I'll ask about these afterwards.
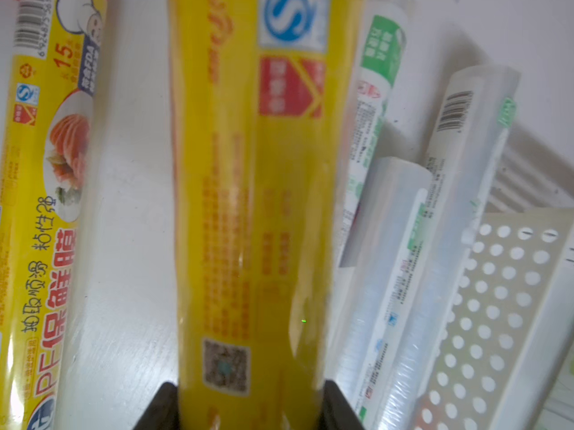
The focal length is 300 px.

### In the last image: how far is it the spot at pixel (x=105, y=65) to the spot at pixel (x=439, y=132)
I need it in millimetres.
235

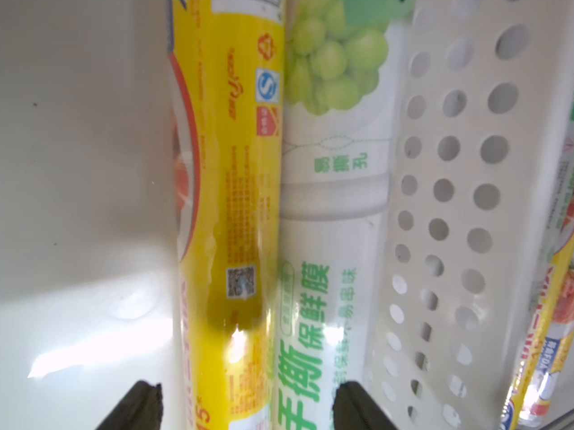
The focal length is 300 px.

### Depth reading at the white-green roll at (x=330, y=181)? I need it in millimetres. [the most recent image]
114

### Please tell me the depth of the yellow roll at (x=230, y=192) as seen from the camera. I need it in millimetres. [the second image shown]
97

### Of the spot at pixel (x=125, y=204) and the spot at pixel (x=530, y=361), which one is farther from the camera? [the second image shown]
spot at pixel (x=530, y=361)

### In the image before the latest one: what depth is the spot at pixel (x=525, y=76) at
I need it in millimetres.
304

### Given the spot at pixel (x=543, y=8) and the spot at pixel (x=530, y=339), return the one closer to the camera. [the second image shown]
spot at pixel (x=543, y=8)

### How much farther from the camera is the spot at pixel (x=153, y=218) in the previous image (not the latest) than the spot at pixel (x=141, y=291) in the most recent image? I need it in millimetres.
69

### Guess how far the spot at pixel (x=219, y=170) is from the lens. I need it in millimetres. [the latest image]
95

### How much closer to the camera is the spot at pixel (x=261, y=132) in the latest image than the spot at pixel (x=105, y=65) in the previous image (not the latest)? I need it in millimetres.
82

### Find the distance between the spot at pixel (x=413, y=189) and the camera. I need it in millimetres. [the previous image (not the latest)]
215

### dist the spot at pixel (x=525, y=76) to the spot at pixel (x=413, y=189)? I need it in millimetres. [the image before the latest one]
186

